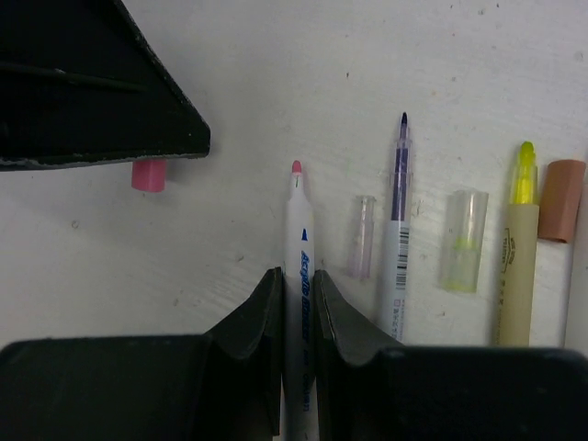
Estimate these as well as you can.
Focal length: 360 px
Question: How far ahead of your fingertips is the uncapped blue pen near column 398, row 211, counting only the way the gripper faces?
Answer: 0.015 m

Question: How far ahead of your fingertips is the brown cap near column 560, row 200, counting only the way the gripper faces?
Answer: 0.009 m

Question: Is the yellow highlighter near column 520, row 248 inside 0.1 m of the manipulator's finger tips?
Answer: Yes

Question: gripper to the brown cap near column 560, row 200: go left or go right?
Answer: Right

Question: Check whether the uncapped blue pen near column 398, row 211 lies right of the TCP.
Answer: Yes

